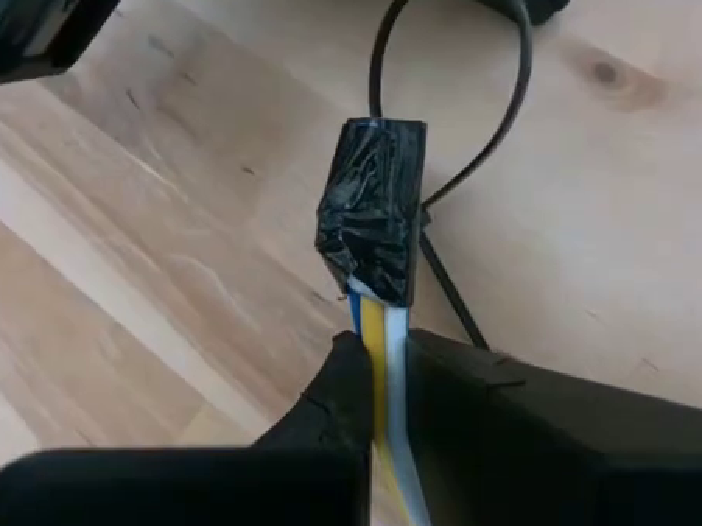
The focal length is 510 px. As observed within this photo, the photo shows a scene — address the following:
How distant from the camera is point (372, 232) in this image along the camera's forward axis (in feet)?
0.327

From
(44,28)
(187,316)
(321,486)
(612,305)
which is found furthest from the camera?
(187,316)

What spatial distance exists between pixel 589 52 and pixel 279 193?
85mm

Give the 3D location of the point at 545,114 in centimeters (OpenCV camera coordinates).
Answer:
(4.7, -3.6, 12.3)

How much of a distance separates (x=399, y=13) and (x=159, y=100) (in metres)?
0.073

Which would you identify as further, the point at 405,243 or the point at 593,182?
the point at 593,182

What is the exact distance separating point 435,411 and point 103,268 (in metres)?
0.115

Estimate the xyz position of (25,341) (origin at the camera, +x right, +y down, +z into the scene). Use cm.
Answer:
(-10.4, 2.5, 15.7)

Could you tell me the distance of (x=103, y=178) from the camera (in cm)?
15.1

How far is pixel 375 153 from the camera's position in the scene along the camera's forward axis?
0.328ft

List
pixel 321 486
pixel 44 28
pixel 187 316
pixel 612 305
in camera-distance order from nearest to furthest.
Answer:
1. pixel 321 486
2. pixel 44 28
3. pixel 612 305
4. pixel 187 316

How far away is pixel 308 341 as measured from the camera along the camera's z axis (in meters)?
0.136

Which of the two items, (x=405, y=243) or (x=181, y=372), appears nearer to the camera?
(x=405, y=243)

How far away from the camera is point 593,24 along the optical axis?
0.121 metres

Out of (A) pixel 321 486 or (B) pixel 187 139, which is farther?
(B) pixel 187 139

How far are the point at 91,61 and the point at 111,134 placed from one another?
2.5cm

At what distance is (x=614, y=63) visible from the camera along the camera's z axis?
0.120 meters

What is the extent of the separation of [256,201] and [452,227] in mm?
54

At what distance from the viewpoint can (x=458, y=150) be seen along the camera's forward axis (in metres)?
0.128

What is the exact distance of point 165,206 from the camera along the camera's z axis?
14.6cm

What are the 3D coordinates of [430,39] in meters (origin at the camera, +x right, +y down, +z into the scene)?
(0.020, -0.058, 0.130)

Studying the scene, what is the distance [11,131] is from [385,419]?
0.497 ft

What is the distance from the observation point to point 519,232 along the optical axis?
124mm
